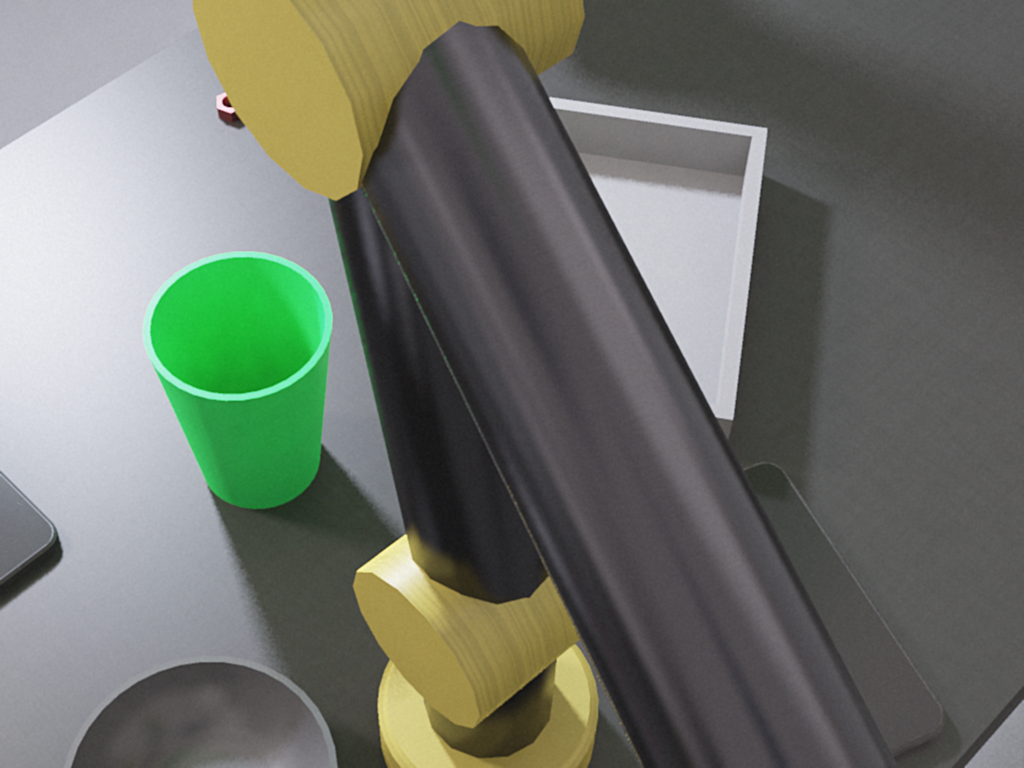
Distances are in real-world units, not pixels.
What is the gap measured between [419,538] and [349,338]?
308 mm

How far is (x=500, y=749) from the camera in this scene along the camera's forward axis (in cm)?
72.4

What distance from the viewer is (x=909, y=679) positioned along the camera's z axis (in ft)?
2.583

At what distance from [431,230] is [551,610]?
9.45 inches

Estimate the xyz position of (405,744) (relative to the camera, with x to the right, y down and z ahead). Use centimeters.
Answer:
(-4.6, 15.6, 73.3)

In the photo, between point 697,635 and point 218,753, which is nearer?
point 697,635

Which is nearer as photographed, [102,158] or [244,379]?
[244,379]

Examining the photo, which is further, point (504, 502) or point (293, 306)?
point (293, 306)

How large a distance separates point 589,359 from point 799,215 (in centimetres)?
57.0

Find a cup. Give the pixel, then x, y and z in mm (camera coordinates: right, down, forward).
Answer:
(245, 350), at (-131, -16, 837)

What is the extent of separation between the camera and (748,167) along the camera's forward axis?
936 millimetres

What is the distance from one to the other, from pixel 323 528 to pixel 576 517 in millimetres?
435

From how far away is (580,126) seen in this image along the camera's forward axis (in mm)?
966

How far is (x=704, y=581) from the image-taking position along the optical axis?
1.332 ft

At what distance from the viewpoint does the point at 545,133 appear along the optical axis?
0.444 metres

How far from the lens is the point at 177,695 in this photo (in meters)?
0.763

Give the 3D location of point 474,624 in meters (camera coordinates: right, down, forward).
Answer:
(-0.014, 0.088, 0.622)

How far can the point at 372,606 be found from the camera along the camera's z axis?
2.169ft
